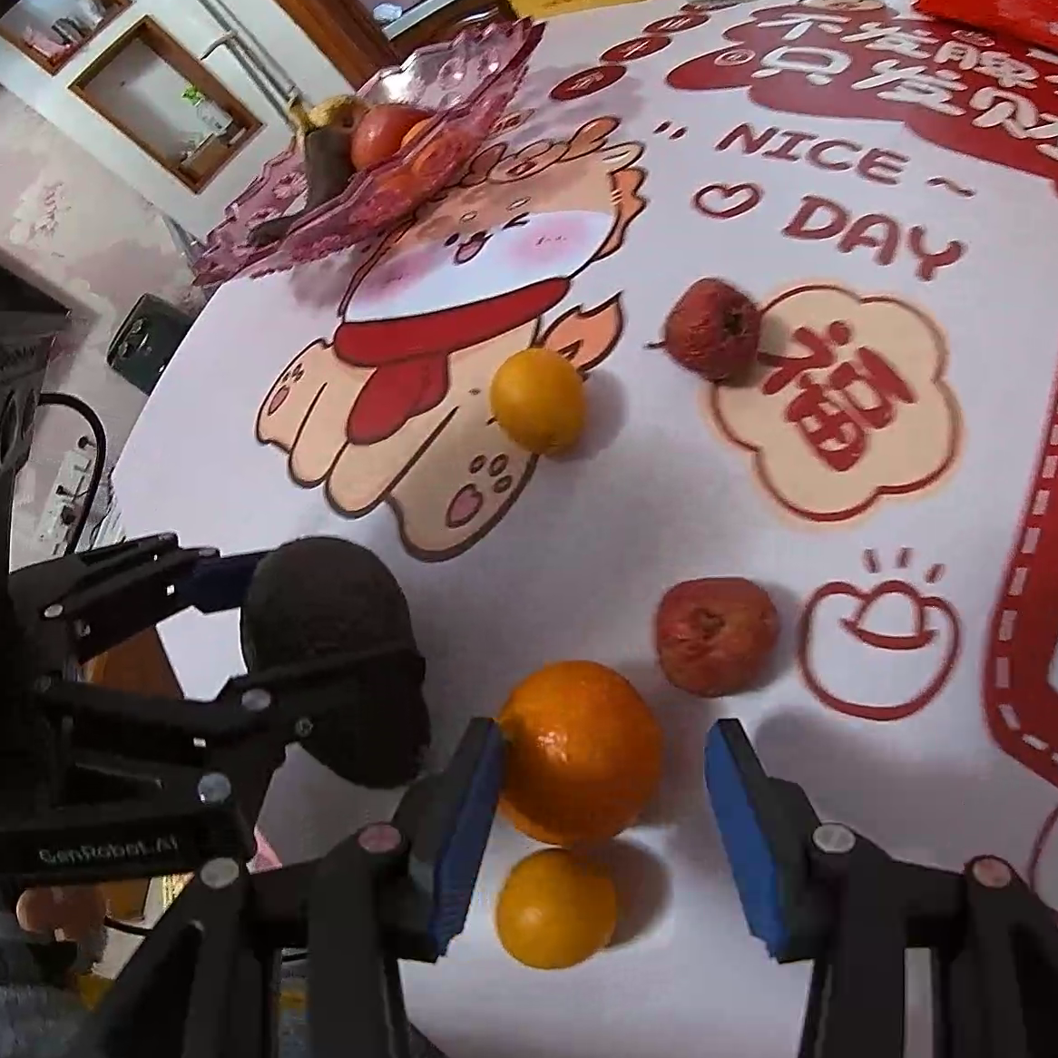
Is the horizontal gap from the small red fruit at (715,623) to the left edge bigger than half the image width? -> Yes
When handing tools across in bottom-to-top image order, which of the small orange at (558,898) or the small red fruit at (715,623) passes over first? -> The small orange
Is a small rightward camera yaw a good way to centre the small red fruit at (715,623)? -> Yes
Viewed upside down, would the small orange at (558,898) look higher in the photo than the small red fruit at (715,623)? -> Yes
